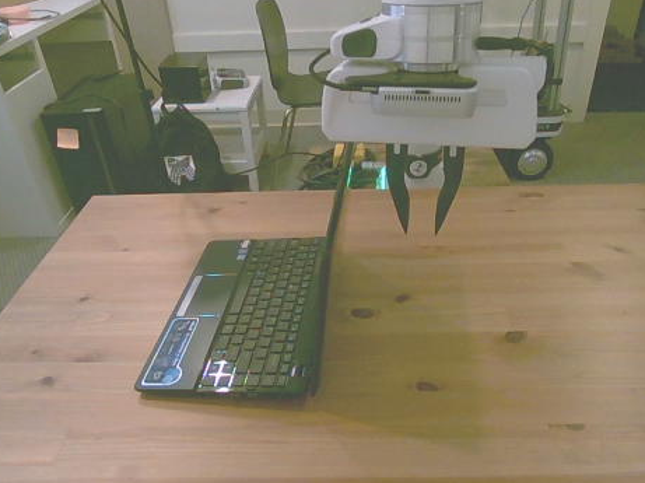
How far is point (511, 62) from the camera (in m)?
0.476
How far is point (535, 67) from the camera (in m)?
0.481
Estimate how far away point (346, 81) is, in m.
0.505
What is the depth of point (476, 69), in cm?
47.9
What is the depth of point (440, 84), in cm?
49.1
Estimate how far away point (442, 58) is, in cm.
45.8
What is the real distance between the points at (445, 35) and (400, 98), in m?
0.075
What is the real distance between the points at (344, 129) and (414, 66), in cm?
9.1
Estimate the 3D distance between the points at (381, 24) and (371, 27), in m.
0.011
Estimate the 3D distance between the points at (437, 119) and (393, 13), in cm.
10.3
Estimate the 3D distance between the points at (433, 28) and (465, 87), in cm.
6.7
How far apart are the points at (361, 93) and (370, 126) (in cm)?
3.2
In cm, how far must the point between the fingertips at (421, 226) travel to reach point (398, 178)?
6.3
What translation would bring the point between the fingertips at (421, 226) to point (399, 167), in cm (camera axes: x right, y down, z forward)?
-2.8, -5.8, -3.7
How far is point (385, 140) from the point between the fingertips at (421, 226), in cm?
10.3
